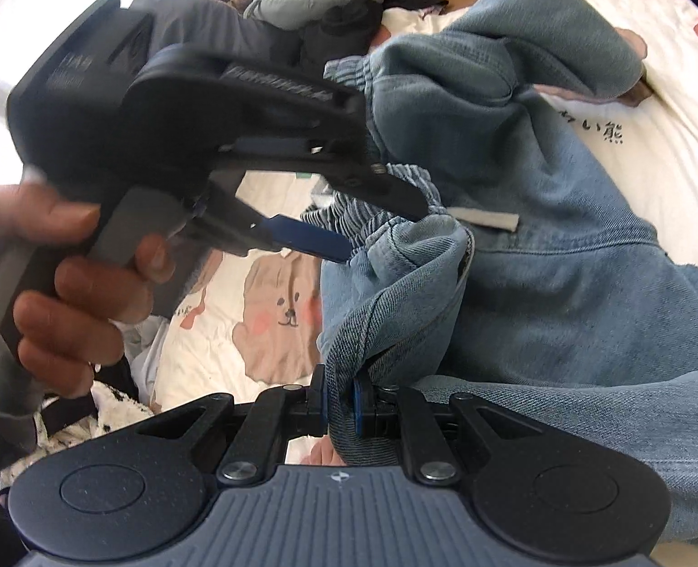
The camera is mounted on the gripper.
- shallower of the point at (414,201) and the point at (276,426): the point at (276,426)
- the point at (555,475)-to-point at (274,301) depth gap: 33.3 cm
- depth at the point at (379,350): 12.1 cm
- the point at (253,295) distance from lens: 41.6 cm
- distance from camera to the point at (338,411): 11.2 cm
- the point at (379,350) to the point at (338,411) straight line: 2.7 cm
